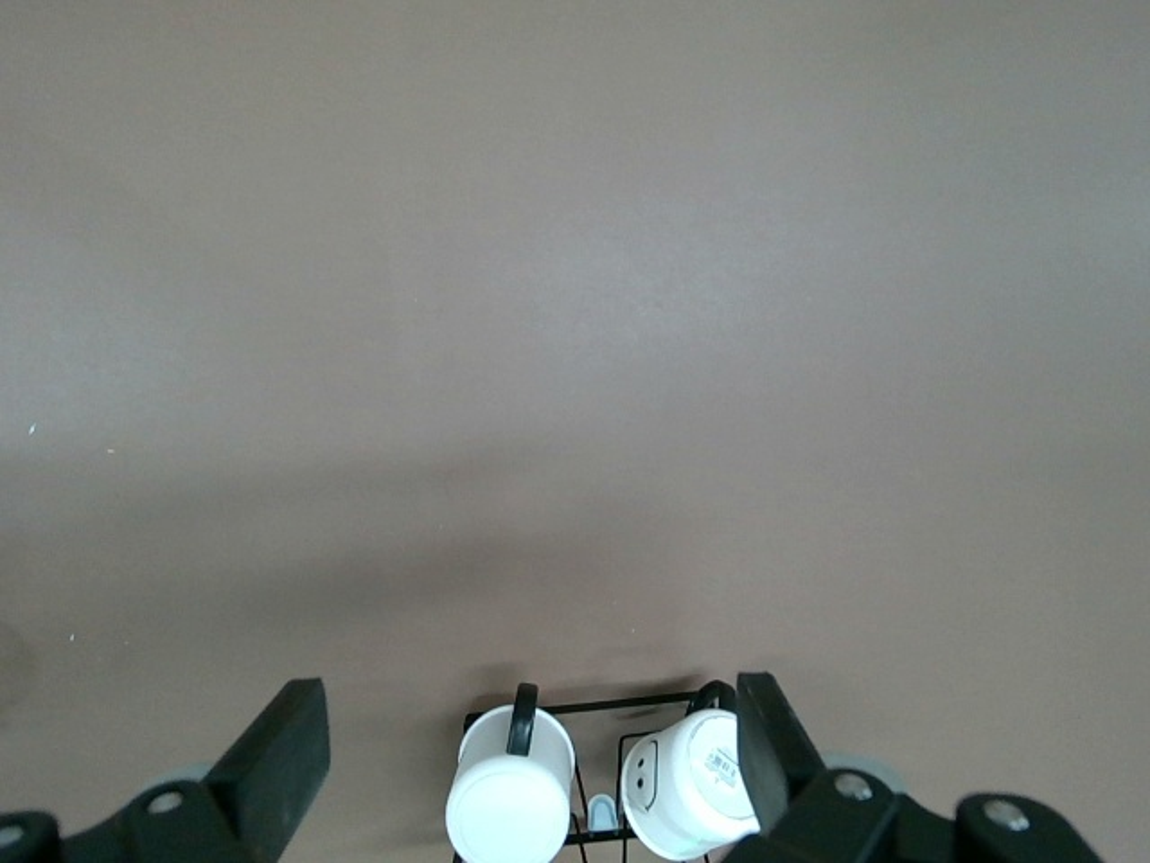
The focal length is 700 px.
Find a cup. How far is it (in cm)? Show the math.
Position in the image: (509, 800)
Edge pixels: (457, 769), (571, 780)
Span in the image = sqrt((571 - 457)^2 + (780 - 769)^2) = 115 px
Real span: about 8.4 cm
Distance from the camera = focal length * real span / span in the image = 700 * 8.4 / 115 = 51.1 cm
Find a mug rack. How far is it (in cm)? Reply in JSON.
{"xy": [624, 831], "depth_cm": 56.5}
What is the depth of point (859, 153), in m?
0.583
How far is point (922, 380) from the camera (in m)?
0.609
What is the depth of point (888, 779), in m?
0.648
